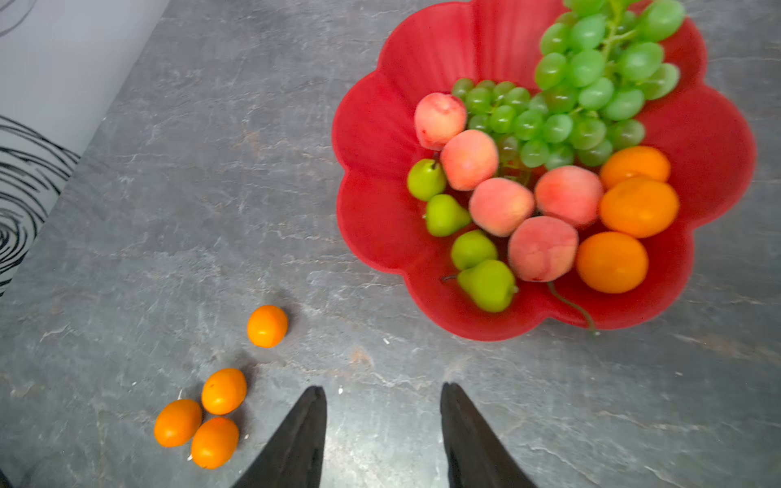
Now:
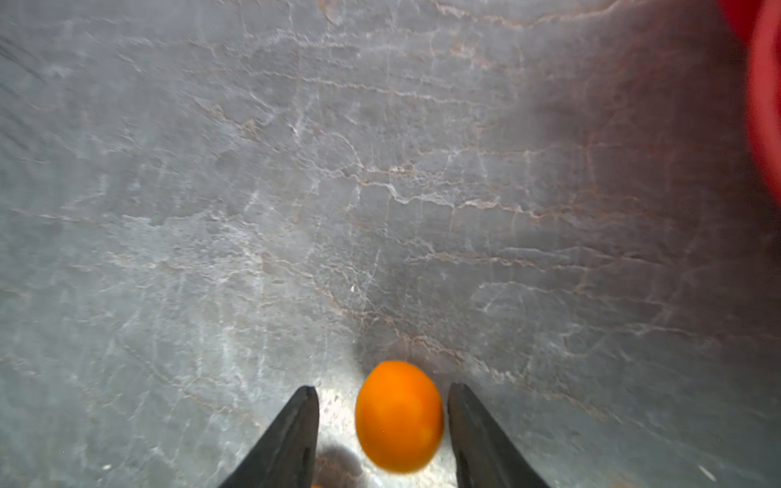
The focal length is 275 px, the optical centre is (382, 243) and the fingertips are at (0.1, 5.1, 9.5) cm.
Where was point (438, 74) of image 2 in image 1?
[300, 182]
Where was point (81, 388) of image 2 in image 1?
[124, 344]
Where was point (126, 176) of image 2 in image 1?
[157, 232]
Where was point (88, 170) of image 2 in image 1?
[137, 230]
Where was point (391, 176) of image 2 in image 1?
[279, 227]
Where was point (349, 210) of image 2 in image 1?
[260, 243]
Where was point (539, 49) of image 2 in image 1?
[338, 172]
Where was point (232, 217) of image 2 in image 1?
[208, 249]
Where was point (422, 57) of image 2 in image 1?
[294, 175]
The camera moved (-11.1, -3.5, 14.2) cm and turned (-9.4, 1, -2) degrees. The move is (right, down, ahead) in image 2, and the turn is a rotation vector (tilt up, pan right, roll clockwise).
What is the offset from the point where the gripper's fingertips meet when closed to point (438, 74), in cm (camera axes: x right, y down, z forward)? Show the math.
Match in image 1: (300, 182)
Lens distortion: small
Corrected for the turn = (300, 182) rotated by (9.4, -1, 2) degrees = (293, 129)
Parallax in x = 293 - 438 = -145 px
Pixels from centre = 293 - 382 = -89 px
Depth = (focal length × move right - pixels from centre × move ahead) / parallax = (275 × (-11.1) - (-89) × 14.2) / (-145) = (-3052.5 - (-1263.8)) / (-145) = -1788.7 / (-145) = 12.3 cm
Right of the camera ≈ 2.5 cm
Down from the camera ≈ -7.1 cm
From the fingertips = (right, down, depth) - fingertips = (2.5, -7.1, 12.3) - (0.1, 5.1, 9.5) = (2.4, -12.2, 2.8) cm
Between the fingers? no
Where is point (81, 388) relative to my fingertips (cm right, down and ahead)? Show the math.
Match in image 1: (124, 344)
Lens distortion: small
Corrected for the turn = (124, 344) rotated by (9.4, -1, 2) degrees = (124, 288)
Parallax in y = 288 - 388 = -100 px
Pixels from centre = 288 - 243 = 45 px
Depth = (focal length × move down - pixels from centre × move ahead) / parallax = (275 × (-3.5) - 45 × 14.2) / (-100) = (-962.5 - 639) / (-100) = -1601.5 / (-100) = 16.0 cm
Right of the camera ≈ -17.6 cm
Down from the camera ≈ 8.0 cm
From the fingertips = (right, down, depth) - fingertips = (-17.6, 8.0, 16.0) - (0.1, 5.1, 9.5) = (-17.7, 2.9, 6.5) cm
Between the fingers? no
